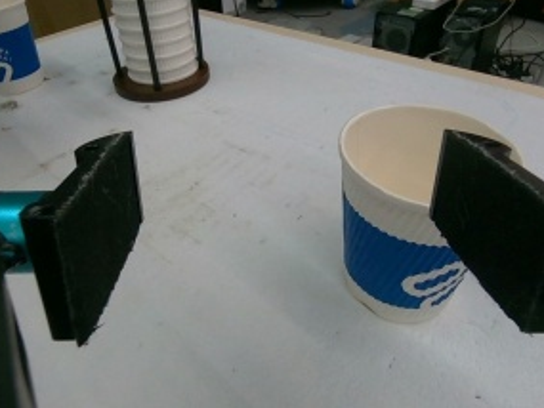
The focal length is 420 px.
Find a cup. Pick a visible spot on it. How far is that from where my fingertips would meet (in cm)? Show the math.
Where the fingertips would meet: at (286, 209), depth ≈ 11.2 cm
Cup: at (403, 267), depth ≈ 18.0 cm
Forward = object depth − fingertip depth = 18.0 − 11.2 = 6.8 cm
Right of the fingertips ≈ 5.6 cm
Down from the fingertips ≈ 3.0 cm
Total distance = √(forward² + right² + down²) = √(6.8² + 5.6² + 3.0²) = 9.3 cm
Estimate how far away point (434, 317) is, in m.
0.213
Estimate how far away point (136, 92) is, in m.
0.427
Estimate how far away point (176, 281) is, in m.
0.242
